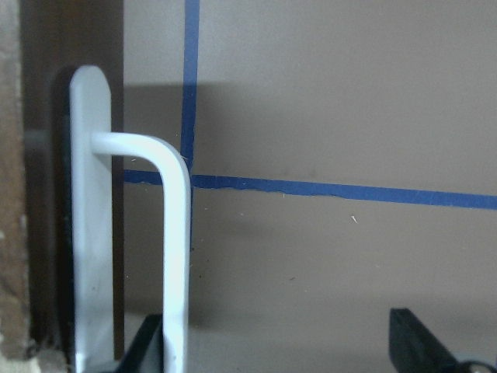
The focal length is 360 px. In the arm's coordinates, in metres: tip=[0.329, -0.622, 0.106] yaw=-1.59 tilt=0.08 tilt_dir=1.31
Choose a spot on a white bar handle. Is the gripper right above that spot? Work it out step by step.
White bar handle: at (94, 143)
Going straight down, the gripper lands at: (278, 255)
Gap right in the image ≈ -0.063 m
Gap up in the image ≈ 0.077 m
Image right, in the arm's axes = (cos(yaw), sin(yaw)) = (cos(-1.59), sin(-1.59)) = (-0.019, -1.000)
Image up, in the arm's axes = (-sin(yaw), cos(yaw)) = (1.000, -0.019)
Move = gap right * image right + gap up * image up = -0.063 * (-0.019, -1.000) + 0.077 * (1.000, -0.019) = (0.078, 0.062) m
Goal = tip + move = (0.329, -0.622) + (0.078, 0.062) = (0.407, -0.560) m
Length of the move = sqrt(0.078^2 + 0.062^2) = 0.100 m
Lined up (within 0.02 m)? 0.100 >= 0.02, so no
